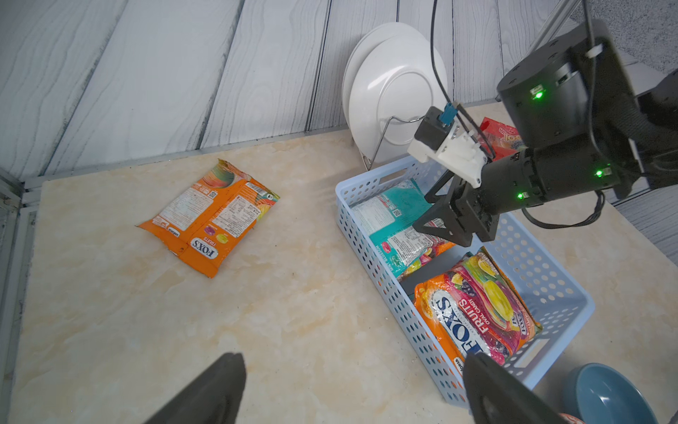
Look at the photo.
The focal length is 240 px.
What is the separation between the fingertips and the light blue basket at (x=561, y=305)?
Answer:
Distance is 435 mm.
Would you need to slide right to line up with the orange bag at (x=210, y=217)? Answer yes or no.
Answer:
No
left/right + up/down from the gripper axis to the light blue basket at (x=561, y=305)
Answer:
Move 334 mm right and 183 mm down.
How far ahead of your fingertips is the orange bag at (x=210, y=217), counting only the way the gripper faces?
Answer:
Looks like 271 mm.
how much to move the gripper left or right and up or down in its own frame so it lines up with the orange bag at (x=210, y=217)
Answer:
The gripper should go 212 mm left and 71 mm down.
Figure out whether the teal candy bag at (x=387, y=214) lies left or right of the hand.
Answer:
Pretty sure it's right.
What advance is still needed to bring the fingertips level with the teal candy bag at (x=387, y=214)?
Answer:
Roughly 294 mm.
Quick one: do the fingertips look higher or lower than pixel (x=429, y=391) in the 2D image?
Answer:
In the 2D image, the fingertips appear higher than pixel (x=429, y=391).
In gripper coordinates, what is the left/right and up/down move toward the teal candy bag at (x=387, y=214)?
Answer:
Go 67 mm right and 77 mm down.
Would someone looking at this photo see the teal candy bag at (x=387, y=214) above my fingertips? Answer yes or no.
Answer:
Yes.
